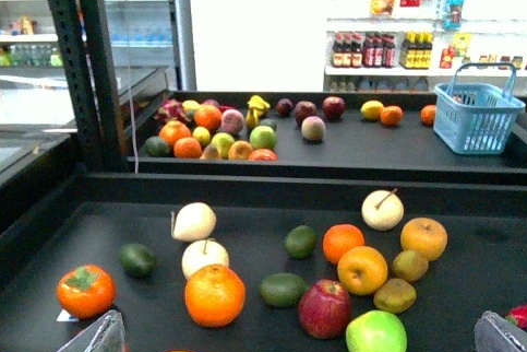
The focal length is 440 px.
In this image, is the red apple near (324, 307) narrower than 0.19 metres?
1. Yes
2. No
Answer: 1.
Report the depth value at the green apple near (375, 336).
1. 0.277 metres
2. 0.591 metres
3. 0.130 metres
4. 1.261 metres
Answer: 2.
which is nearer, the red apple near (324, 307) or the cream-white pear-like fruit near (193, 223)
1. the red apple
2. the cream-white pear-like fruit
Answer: 1.
